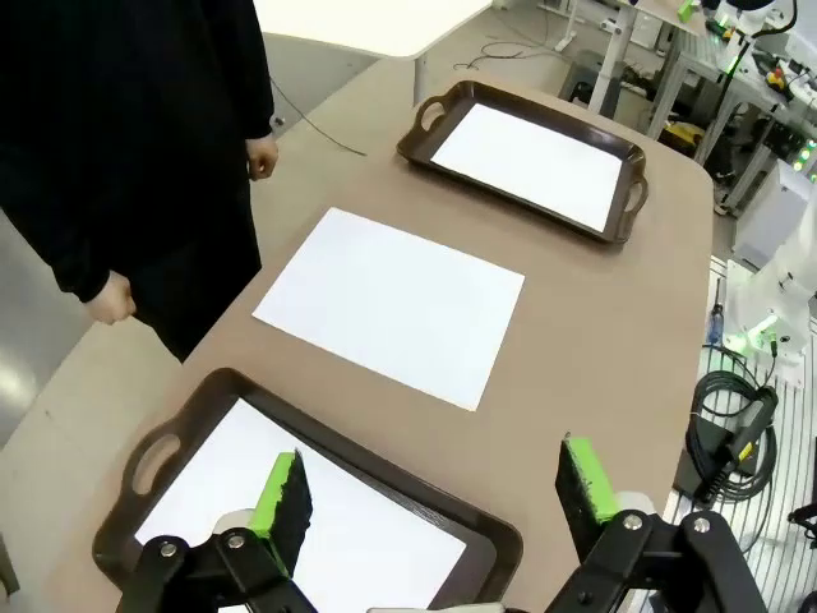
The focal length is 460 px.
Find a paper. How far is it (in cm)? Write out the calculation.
Position in the image: (412, 309)
Edge pixels: (290, 260), (500, 344)
Span in the image = sqrt((500 - 290)^2 + (344 - 260)^2) = 226 px
True span ≈ 30.1 cm
Distance from the camera = focal length * true span / span in the image = 460 * 30.1 / 226 = 61.3 cm
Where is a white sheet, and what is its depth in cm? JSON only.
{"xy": [370, 554], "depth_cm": 42.3}
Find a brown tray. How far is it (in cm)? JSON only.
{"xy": [421, 143], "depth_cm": 74.5}
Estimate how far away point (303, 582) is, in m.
0.403
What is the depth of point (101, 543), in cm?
38.7
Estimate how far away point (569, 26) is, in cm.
281.9
